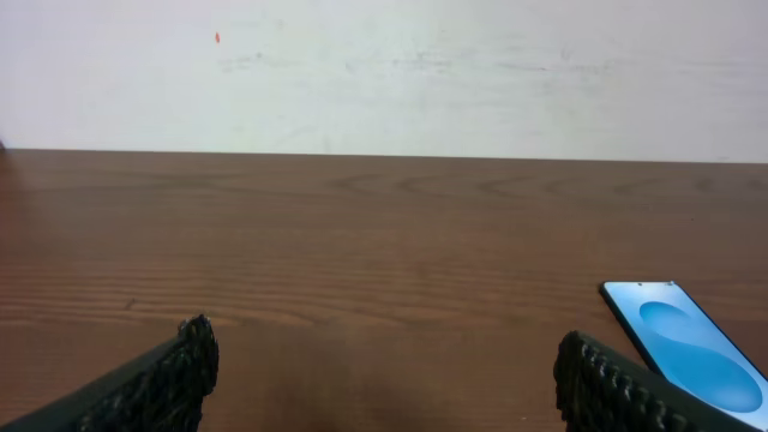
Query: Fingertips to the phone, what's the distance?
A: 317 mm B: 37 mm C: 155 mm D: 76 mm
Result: A
